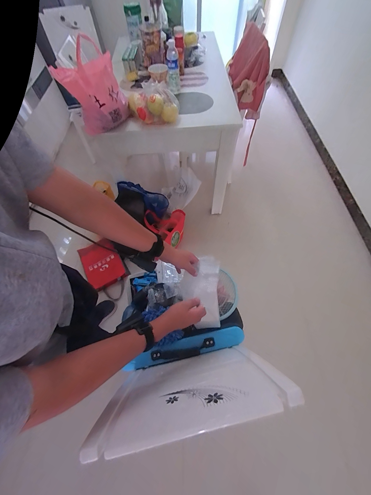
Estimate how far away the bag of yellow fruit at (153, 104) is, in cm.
102.6
